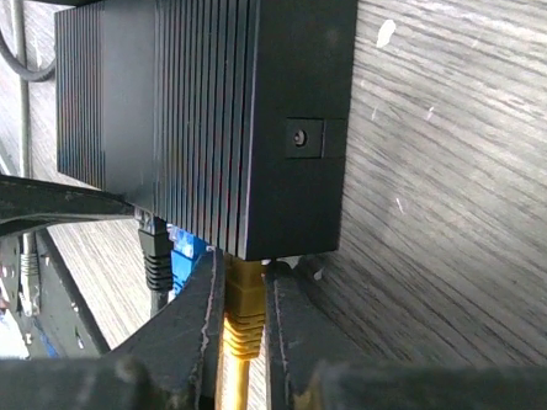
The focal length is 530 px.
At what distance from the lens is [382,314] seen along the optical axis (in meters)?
0.125

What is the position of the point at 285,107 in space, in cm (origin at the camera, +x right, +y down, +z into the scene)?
(0.2, -2.1, 11.7)

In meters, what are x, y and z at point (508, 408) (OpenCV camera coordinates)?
(0.014, 0.012, 0.032)

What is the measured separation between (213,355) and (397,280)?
0.181 ft

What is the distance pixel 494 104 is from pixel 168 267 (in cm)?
12.2

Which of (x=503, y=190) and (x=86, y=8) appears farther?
(x=86, y=8)

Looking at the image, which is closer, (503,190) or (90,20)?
(503,190)

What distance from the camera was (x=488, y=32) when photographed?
0.326 ft

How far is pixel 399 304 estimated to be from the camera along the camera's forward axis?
0.396 ft

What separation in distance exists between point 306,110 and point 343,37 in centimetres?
1.9

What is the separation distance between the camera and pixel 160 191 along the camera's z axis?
0.149m

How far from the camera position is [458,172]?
107 mm

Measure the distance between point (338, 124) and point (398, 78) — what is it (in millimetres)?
17

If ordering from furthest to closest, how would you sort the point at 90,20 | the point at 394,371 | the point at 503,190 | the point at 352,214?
1. the point at 90,20
2. the point at 352,214
3. the point at 503,190
4. the point at 394,371

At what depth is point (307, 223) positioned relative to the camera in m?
0.126

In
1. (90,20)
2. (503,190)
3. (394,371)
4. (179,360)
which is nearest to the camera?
(394,371)

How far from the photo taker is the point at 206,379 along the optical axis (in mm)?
67

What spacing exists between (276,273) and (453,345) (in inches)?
1.66

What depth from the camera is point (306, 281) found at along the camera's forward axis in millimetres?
145

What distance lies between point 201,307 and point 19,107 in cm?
31.7

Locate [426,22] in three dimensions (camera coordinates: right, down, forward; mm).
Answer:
(31, -37, 110)

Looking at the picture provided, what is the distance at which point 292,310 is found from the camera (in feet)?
0.333
